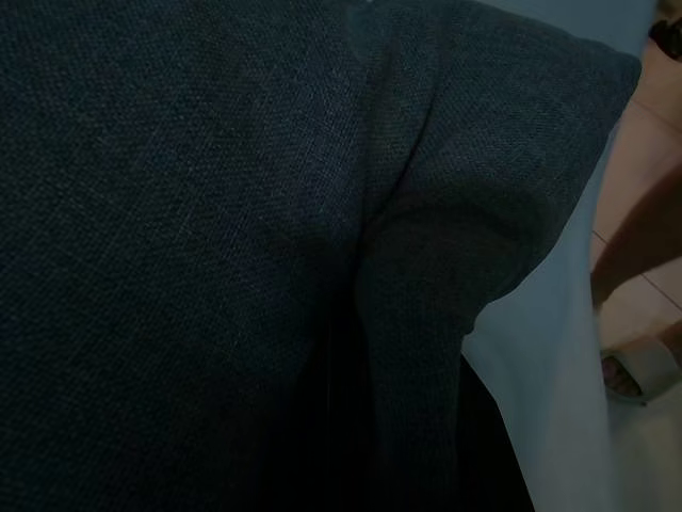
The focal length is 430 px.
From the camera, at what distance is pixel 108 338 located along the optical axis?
0.205 feet

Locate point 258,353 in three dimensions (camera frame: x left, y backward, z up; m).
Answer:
(0.015, -0.077, -0.018)

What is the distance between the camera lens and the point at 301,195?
8.0 cm

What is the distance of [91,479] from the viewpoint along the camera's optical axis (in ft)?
0.199

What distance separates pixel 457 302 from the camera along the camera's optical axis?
0.070 metres

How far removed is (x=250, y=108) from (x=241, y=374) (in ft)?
0.152

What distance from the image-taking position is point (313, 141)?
8.2 cm

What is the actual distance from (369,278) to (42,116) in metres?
0.058

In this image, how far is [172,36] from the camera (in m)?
0.069

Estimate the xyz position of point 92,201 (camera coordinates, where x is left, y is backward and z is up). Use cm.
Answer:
(3.7, -6.4, 0.7)

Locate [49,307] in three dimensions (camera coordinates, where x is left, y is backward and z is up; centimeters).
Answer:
(4.1, -6.1, -0.8)

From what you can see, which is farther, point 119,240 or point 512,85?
point 512,85

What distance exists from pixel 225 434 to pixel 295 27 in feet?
0.244

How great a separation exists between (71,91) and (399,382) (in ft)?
0.216

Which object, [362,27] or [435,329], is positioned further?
[362,27]

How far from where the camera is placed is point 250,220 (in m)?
0.075

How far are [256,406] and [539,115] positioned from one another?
8.3cm

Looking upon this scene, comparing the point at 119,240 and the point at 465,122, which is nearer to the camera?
the point at 119,240

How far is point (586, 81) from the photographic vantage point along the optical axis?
100mm

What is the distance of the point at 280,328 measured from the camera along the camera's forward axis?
0.080 m
